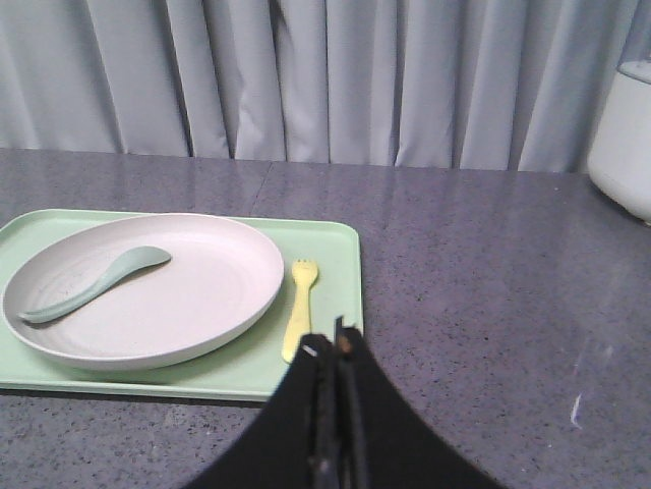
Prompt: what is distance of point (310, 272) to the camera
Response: 48.4 centimeters

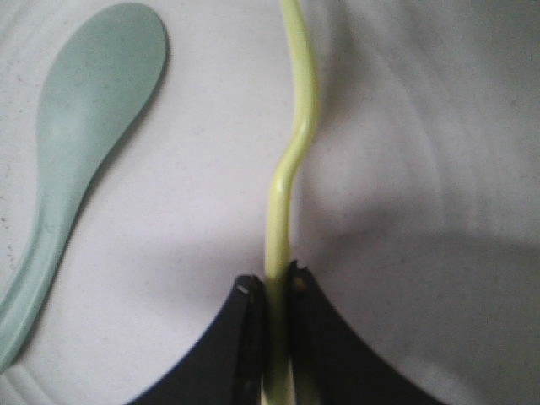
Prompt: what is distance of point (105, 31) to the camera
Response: 13.9 centimeters

